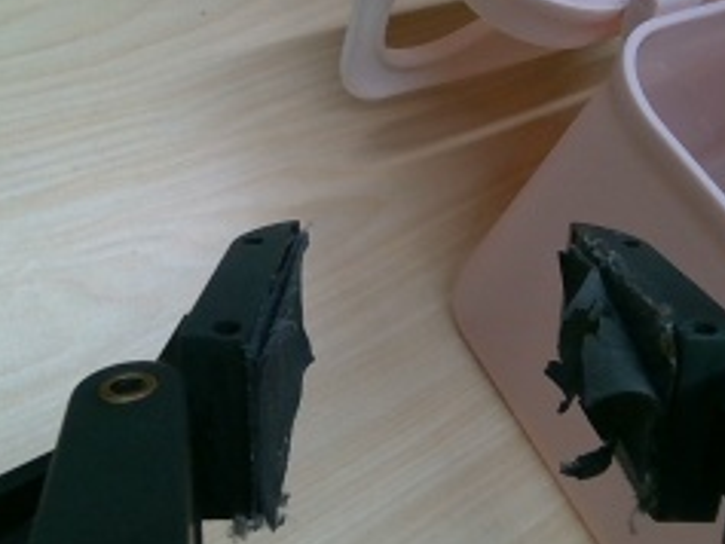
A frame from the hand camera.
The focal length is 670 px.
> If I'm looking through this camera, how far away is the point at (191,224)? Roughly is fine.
10 in
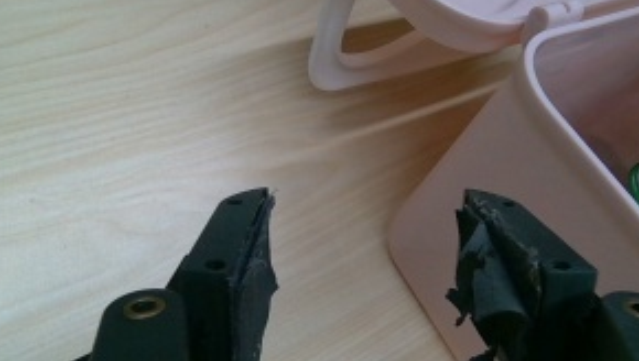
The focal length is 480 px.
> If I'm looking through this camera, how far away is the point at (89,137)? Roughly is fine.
9 in
